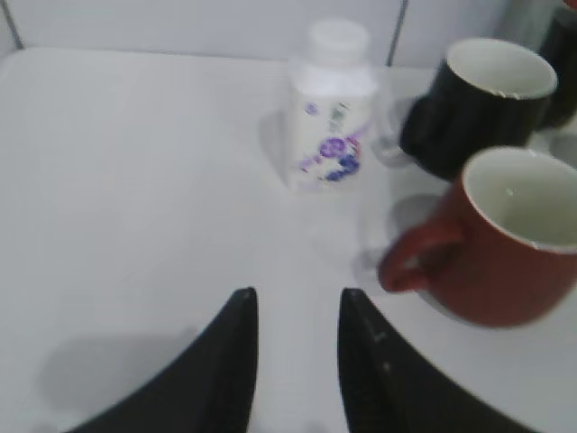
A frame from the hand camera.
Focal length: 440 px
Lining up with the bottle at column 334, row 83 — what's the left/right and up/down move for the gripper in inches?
1.0 inches right / 1.8 inches up

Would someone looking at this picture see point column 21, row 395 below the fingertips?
yes

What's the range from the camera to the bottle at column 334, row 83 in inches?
11.1 inches

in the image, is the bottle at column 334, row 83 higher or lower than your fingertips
higher

